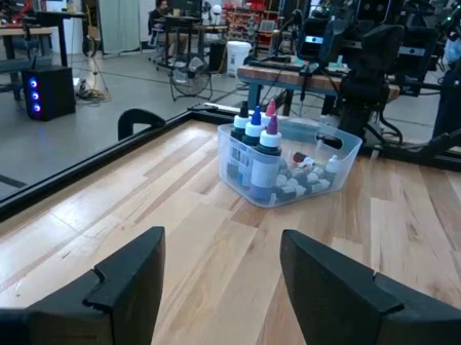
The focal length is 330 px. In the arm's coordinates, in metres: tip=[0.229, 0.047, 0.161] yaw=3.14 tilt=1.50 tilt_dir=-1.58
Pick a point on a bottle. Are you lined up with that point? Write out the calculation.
Bottle: at (253, 127)
Going straight down, the gripper lands: below the image
Error right in the image ≈ 0.068 m
Error up in the image ≈ 0.371 m
Image right, in the arm's axes = (cos(yaw), sin(yaw)) = (cos(3.14), sin(3.14)) = (-1.000, 0.002)
Image up, in the arm's axes = (-sin(yaw), cos(yaw)) = (-0.002, -1.000)
Move = error right × image right + error up × image up = 0.068 × (-1.000, 0.002) + 0.371 × (-0.002, -1.000) = (-0.069, -0.371) m
New position = tip + move = (0.229, 0.047) + (-0.069, -0.371) = (0.160, -0.324) m
Length of the move = √((-0.069)² + (-0.371)²) = 0.377 m
Lined up (within 0.02 m)? 0.377 ≥ 0.02, so no
